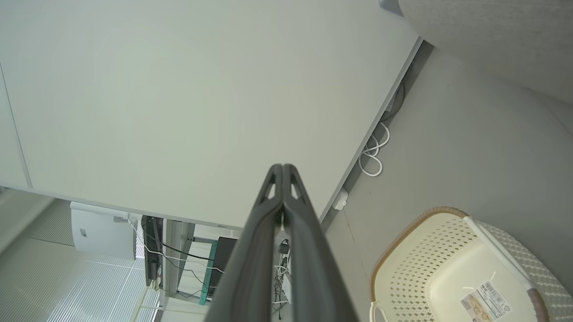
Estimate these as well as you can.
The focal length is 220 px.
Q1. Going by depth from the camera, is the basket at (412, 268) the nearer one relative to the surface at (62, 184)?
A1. Yes.

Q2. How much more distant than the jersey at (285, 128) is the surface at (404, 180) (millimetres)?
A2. I can't see the jersey here.

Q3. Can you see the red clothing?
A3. No.

